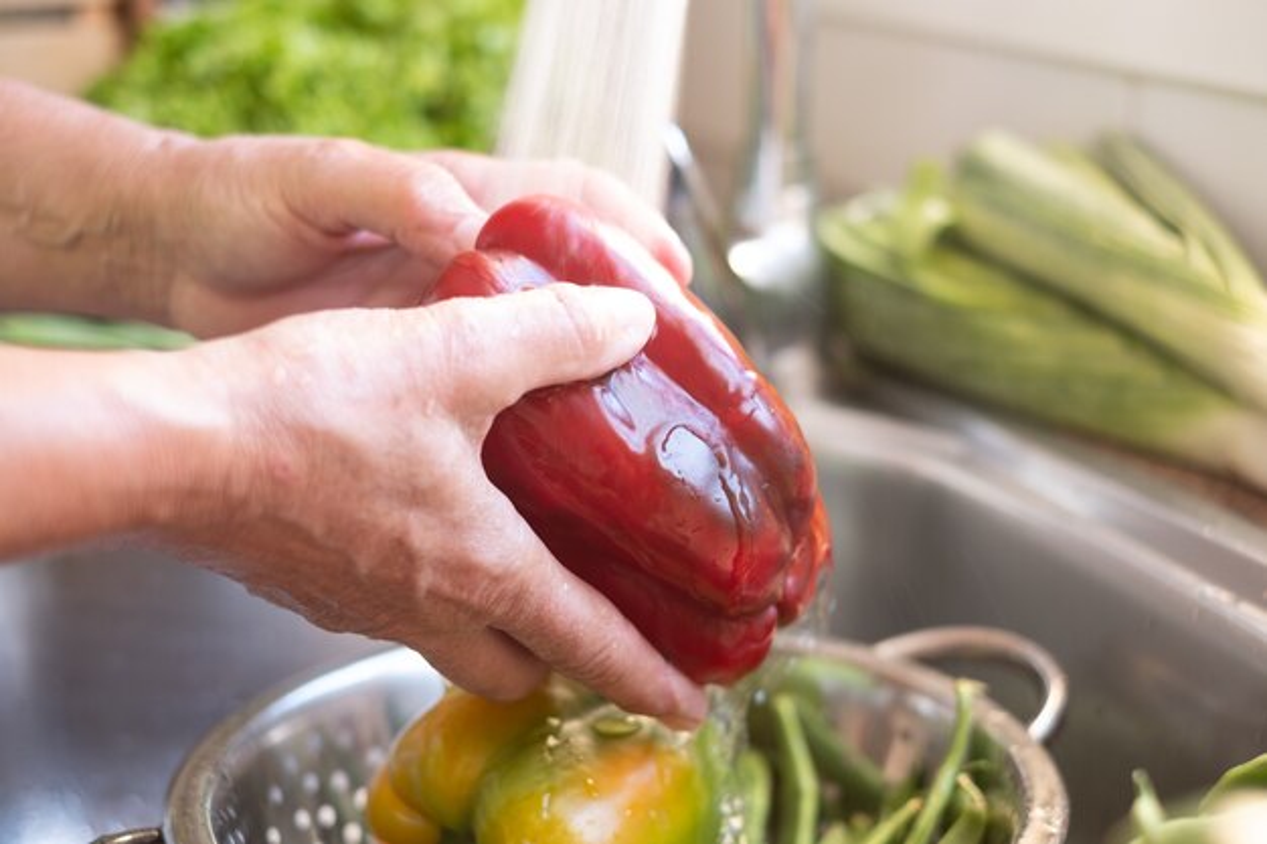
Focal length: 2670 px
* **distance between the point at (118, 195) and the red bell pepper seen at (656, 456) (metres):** 0.213
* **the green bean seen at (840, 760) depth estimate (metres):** 0.688
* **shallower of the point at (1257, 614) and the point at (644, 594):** point at (644, 594)
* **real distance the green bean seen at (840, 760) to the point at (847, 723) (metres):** 0.010
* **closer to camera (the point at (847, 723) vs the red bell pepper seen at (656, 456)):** red bell pepper seen at (656, 456)
